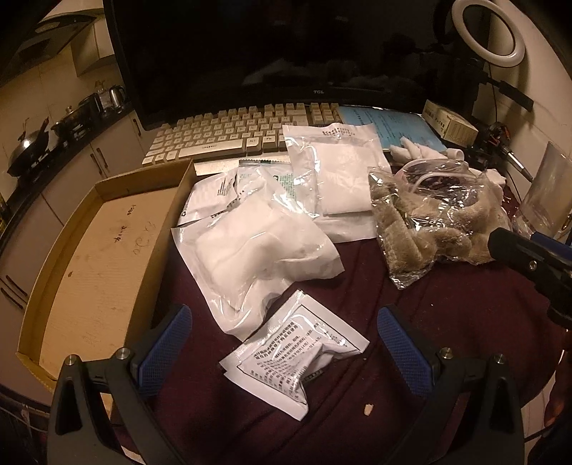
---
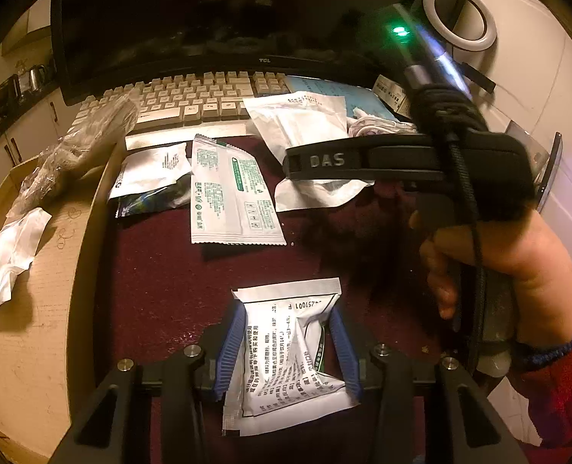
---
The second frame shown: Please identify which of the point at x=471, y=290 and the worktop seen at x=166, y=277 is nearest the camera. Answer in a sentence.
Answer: The point at x=471, y=290 is closer to the camera.
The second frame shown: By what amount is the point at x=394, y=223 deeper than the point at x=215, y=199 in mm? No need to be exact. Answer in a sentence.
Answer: The gap is 39 mm.
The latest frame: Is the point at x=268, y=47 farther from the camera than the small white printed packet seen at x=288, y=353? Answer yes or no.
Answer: Yes
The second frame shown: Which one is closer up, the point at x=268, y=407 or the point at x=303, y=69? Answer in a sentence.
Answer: The nearer one is the point at x=268, y=407.
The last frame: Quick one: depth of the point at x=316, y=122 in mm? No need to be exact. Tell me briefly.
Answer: 210 mm from the camera.
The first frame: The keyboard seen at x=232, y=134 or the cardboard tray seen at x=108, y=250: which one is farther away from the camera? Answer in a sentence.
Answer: That's the keyboard.
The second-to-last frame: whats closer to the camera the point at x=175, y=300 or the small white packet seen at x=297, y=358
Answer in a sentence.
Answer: The closer one is the small white packet seen at x=297, y=358.
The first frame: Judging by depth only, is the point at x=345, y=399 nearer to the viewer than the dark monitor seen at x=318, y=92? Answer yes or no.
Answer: Yes
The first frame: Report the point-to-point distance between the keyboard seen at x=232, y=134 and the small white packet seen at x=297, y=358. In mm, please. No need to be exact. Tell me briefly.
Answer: About 315 mm.
